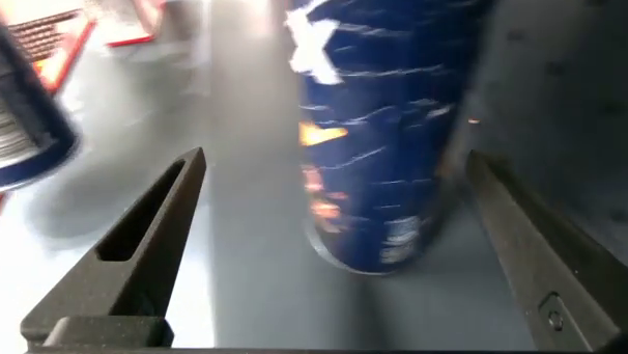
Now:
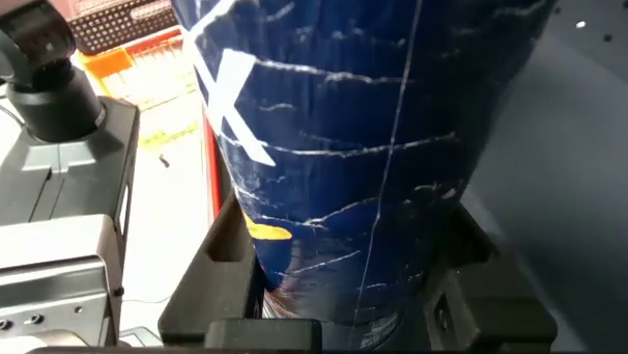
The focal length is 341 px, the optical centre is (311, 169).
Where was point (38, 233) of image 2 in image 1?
out of view
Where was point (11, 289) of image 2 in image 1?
out of view
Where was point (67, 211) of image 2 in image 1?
out of view
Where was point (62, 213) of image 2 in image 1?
out of view
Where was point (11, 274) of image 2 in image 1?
out of view
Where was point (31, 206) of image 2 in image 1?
out of view
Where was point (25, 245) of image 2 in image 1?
out of view
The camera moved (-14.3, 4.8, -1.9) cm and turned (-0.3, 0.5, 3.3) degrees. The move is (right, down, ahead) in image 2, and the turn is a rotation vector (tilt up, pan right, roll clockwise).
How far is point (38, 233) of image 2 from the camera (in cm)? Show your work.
Match in image 1: out of view, so can't triangulate
Estimated depth ≈ 34.4 cm
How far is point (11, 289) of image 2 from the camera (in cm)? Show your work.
Match in image 1: out of view, so can't triangulate
Estimated depth ≈ 32.2 cm
